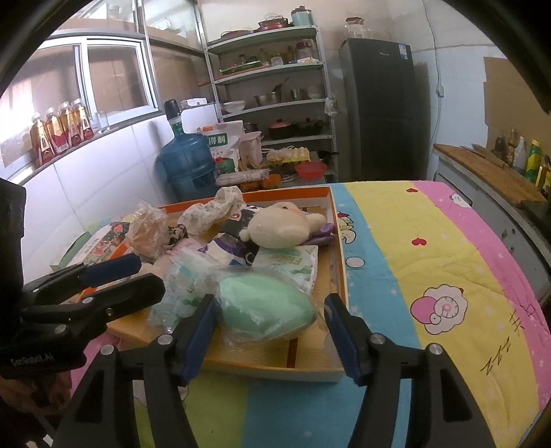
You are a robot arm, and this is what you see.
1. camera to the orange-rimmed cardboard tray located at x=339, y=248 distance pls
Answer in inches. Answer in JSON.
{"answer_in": 6.9}
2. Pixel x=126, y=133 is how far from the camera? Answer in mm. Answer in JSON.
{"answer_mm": 671}
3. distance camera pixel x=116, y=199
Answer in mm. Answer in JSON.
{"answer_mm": 650}
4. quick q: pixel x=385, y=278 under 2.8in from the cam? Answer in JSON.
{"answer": false}
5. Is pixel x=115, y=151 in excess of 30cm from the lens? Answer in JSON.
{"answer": true}
